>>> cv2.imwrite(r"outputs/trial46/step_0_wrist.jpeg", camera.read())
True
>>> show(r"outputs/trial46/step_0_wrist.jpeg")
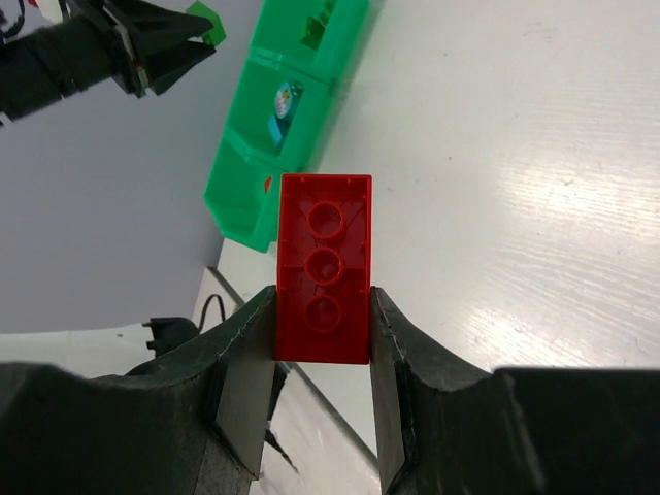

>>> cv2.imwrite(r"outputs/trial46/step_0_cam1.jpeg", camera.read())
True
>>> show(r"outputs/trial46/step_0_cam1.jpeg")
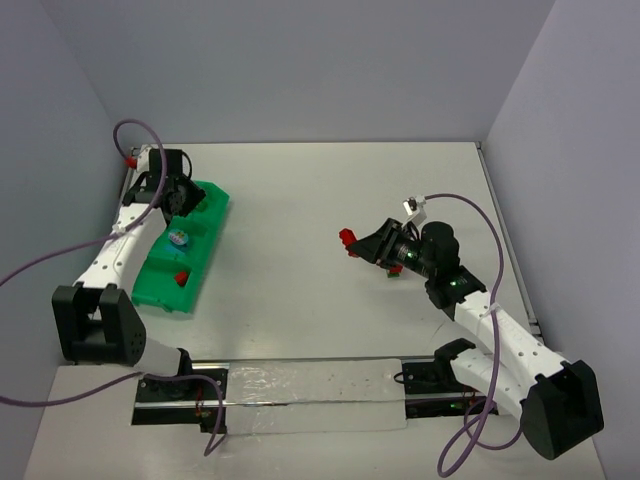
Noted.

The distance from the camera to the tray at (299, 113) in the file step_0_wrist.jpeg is 510 millimetres.
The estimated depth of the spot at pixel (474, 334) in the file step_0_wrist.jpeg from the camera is 310 millimetres.
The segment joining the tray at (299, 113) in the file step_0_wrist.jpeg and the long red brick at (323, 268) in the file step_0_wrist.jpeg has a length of 411 millimetres.
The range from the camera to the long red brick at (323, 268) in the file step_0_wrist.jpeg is 139 millimetres.
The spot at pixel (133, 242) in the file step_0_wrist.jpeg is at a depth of 752 millimetres.
